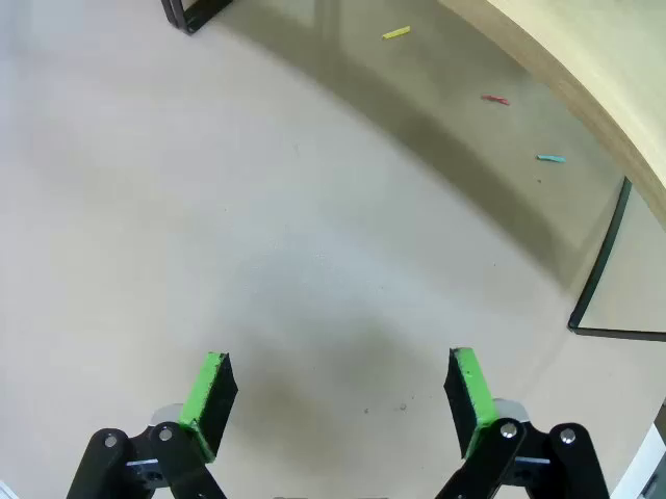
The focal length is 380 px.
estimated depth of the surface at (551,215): 27.4 cm
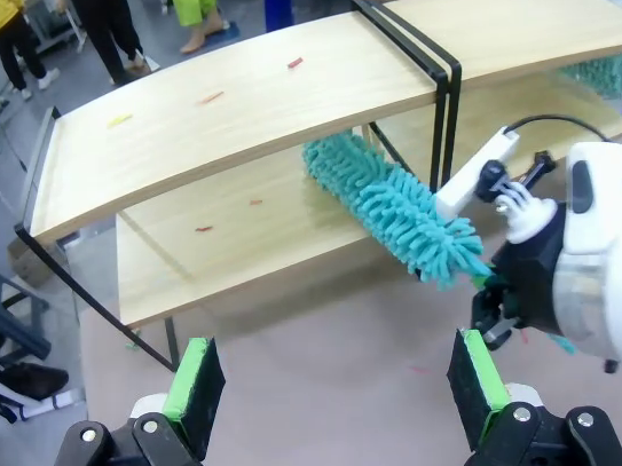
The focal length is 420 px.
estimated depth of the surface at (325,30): 44.1 cm
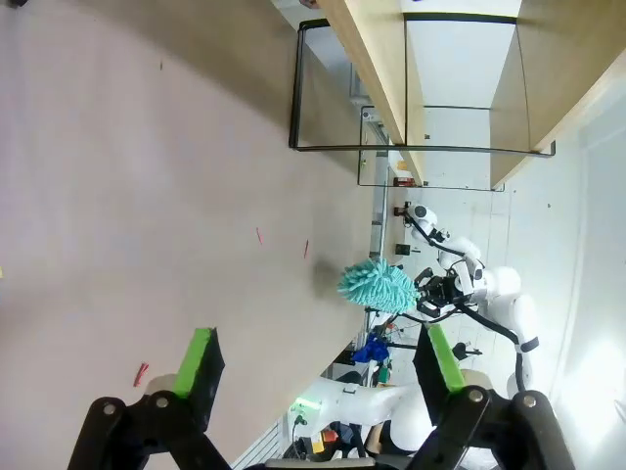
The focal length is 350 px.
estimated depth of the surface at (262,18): 38.0 cm
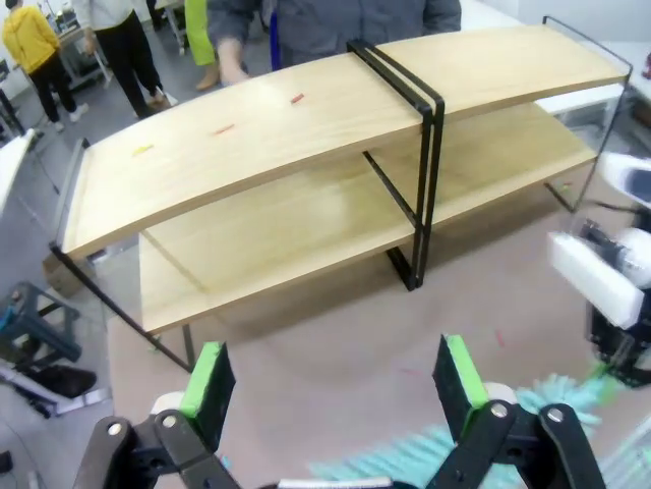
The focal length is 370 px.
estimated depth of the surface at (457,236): 67.1 cm
